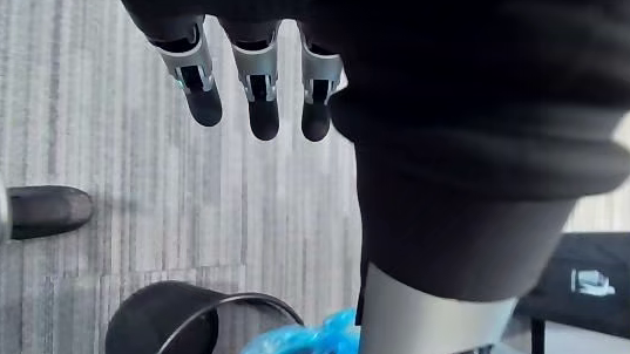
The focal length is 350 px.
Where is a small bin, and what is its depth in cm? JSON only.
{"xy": [608, 281], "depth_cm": 110.1}
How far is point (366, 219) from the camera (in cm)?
6.5
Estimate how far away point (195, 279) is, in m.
0.614
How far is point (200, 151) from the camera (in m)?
0.625
